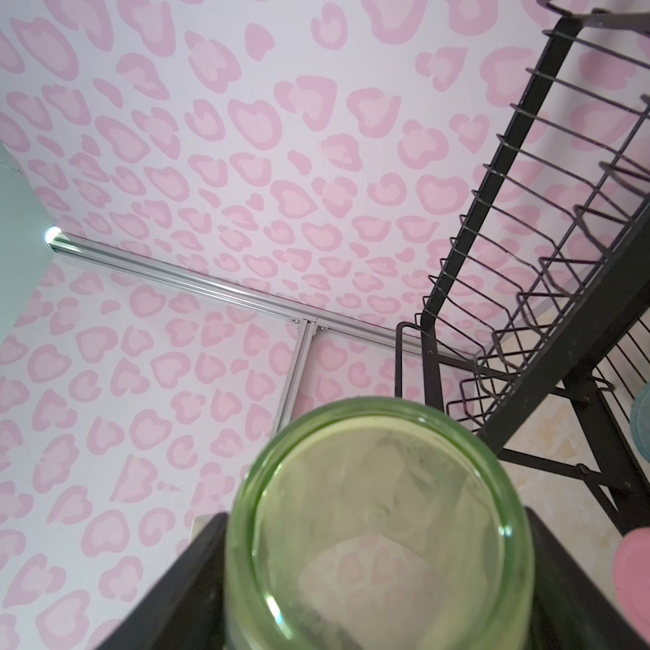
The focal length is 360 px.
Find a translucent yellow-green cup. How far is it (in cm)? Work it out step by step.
Position in the image: (378, 505)
Edges: (228, 523), (527, 523)
Apparent size = 527 - 228 = 299 px
Actual size ≈ 6.2 cm
Depth = focal length * actual size / apparent size = 360 * 6.2 / 299 = 7.5 cm
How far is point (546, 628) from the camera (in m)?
0.073
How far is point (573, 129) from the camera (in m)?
0.404
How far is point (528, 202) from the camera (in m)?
0.494
